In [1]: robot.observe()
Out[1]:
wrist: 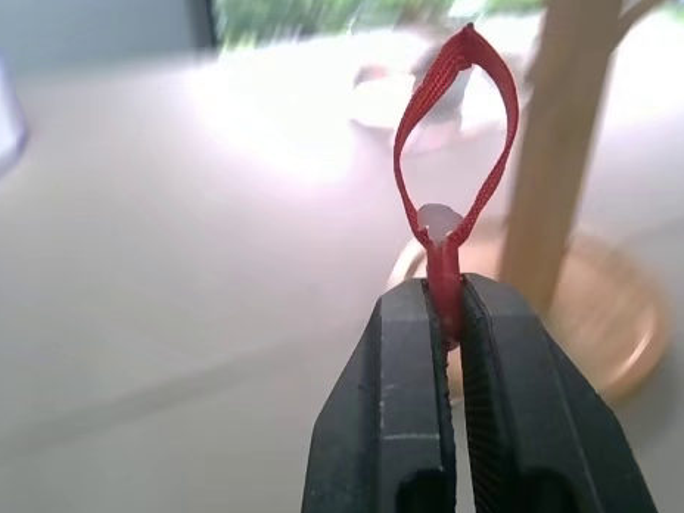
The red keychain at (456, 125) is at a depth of 485 mm.
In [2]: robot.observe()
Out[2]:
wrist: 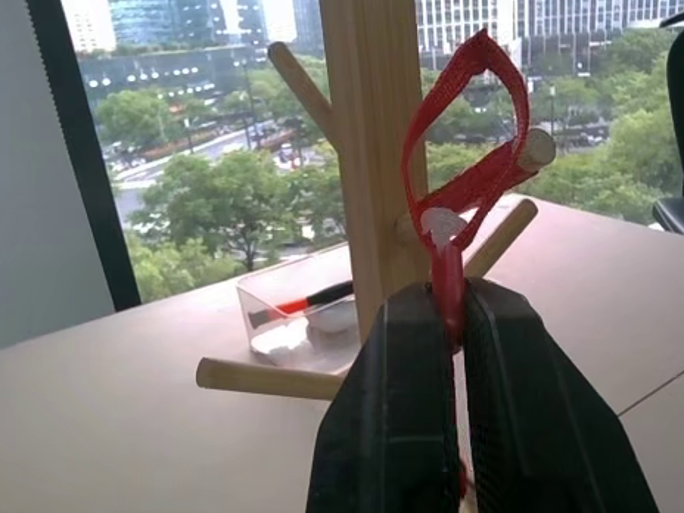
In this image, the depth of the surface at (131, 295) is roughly 815 mm.
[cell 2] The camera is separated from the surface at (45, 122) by 731 mm.
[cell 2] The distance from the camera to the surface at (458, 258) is 97 mm.
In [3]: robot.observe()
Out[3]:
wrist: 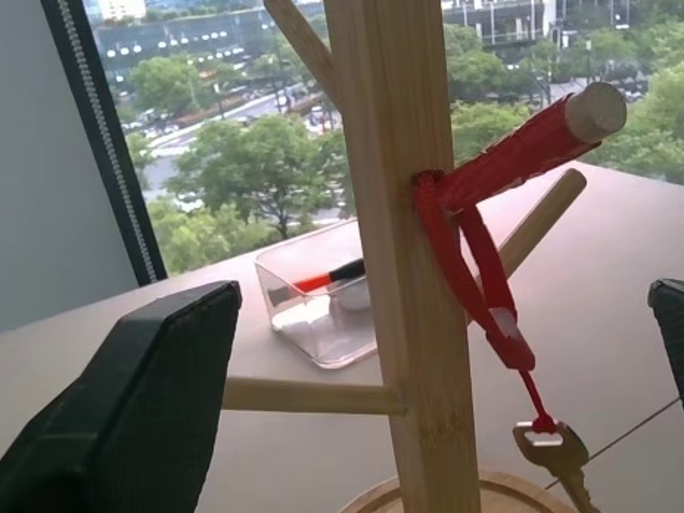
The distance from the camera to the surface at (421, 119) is 145 mm.
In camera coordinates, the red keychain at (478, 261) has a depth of 143 mm.
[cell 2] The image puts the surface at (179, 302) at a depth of 653 mm.
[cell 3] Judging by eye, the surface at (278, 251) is 589 mm from the camera.
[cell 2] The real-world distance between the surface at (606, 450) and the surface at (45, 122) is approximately 794 mm.
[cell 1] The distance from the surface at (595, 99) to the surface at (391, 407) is 186 mm.
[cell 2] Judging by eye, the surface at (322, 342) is 488 mm from the camera.
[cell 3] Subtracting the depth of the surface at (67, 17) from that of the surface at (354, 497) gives -439 mm.
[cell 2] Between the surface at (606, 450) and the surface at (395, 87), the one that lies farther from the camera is the surface at (395, 87).
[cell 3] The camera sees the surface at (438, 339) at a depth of 174 mm.
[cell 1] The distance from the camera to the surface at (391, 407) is 65 mm.
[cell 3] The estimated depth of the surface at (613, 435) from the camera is 308 mm.
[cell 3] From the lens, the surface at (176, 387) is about 76 mm away.
